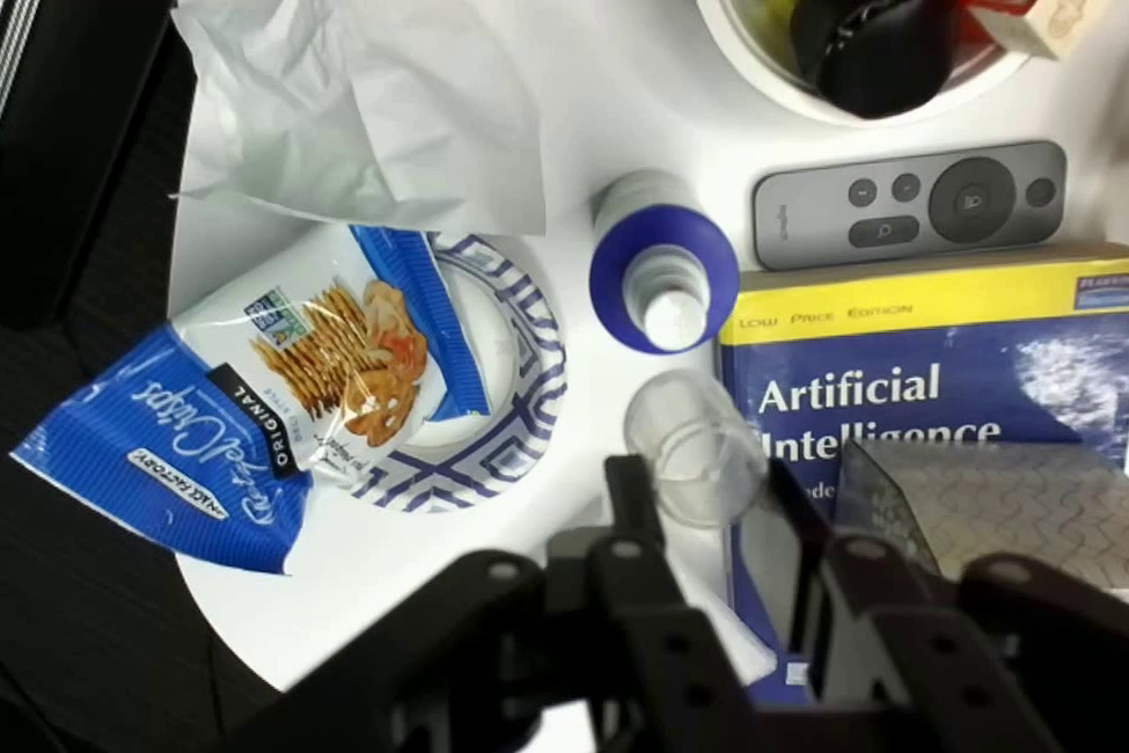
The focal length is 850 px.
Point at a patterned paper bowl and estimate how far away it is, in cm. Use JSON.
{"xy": [444, 473], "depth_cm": 44.8}
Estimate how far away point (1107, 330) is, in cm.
37.1
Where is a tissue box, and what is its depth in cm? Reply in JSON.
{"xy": [1035, 499], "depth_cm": 33.1}
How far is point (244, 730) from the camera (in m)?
0.090
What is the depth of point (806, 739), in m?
0.091
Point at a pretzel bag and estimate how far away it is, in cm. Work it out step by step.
Pixel: (288, 380)
Edge pixels: (120, 524), (441, 280)
Size in the image = sqrt((441 - 120)^2 + (524 - 280)^2) = 403 px
True size: about 17.7 cm
Distance from the camera = focal length * true size / size in the image = 850 * 17.7 / 403 = 37.3 cm
